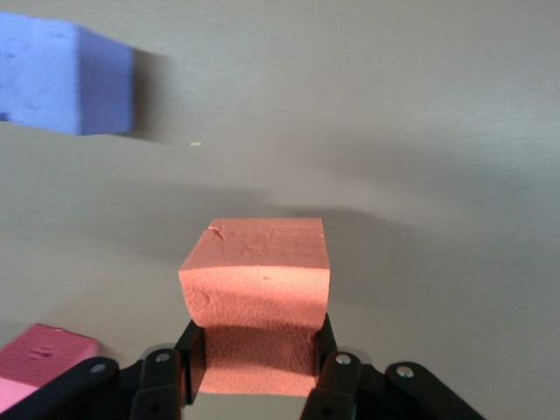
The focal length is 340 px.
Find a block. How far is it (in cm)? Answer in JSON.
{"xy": [65, 74], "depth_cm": 18.9}
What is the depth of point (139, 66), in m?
0.239
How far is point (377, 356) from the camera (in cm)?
28.4
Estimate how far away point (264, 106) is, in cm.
23.8
